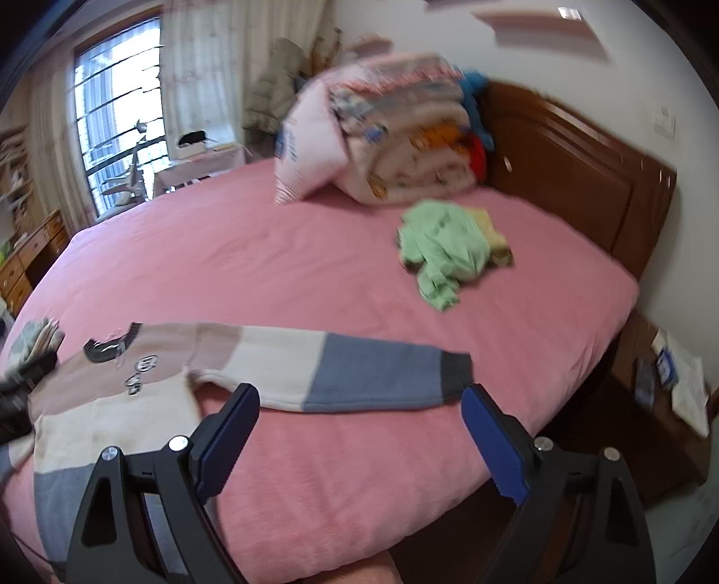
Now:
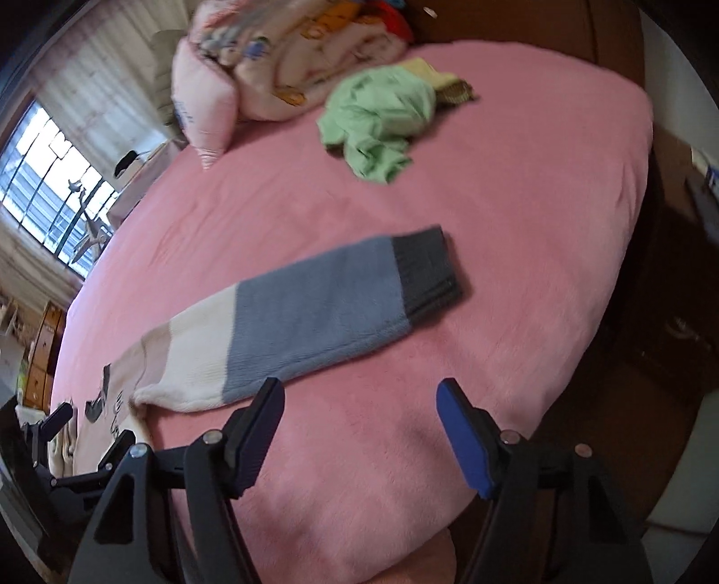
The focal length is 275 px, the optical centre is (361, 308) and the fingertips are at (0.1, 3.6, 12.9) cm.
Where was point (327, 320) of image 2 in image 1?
[393, 383]
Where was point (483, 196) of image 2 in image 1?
[496, 343]
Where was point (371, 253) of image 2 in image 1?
[427, 355]
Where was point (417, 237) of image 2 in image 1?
[456, 356]
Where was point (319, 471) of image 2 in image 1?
[371, 467]
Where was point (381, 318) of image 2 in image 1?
[427, 393]
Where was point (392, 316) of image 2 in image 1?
[434, 393]
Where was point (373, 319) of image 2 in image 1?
[422, 392]
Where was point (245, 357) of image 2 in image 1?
[329, 386]
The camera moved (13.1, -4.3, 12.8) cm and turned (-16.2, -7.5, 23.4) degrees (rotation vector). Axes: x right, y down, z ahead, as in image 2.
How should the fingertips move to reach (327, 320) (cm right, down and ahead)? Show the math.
In image 1: (393, 383)
Lens distortion: small
With the camera's turn undone = (393, 383) rotated by (16.2, 7.5, -23.4) degrees = (440, 280)
Shift in x = 440 - 327 = 113 px
Pixels from centre = 440 - 361 = 79 px
Depth = (focal length * move right - pixels from centre * move ahead) / shift = (275 * 13.1 - 79 * 12.8) / 113 = (3602.5 - 1011.2) / 113 = 2591.3 / 113 = 22.9 cm
Right of the camera = (x - centre x) * depth / focal length = (327 - 361) * 22.9 / 275 = -2.8 cm
Down from the camera = (y - centre y) * depth / focal length = (320 - 308) * 22.9 / 275 = 1.0 cm
From the fingertips = (right, down, depth) - fingertips = (-2.8, 1.0, 22.9) - (0.1, 3.6, 12.9) = (-2.9, -2.6, 10.0) cm
If I closed now, would that point be between the fingertips? no
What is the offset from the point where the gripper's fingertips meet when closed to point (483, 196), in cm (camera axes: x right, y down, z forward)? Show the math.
In image 1: (496, 343)
Lens distortion: too large to triangulate
Depth ~ 23.4 cm
Right of the camera ~ 12.0 cm
Down from the camera ~ -10.9 cm
From the fingertips = (right, down, depth) - fingertips = (12.0, -10.9, 23.4) - (0.1, 3.6, 12.9) = (11.9, -14.5, 10.5) cm
If I closed now, would that point be between the fingertips? no
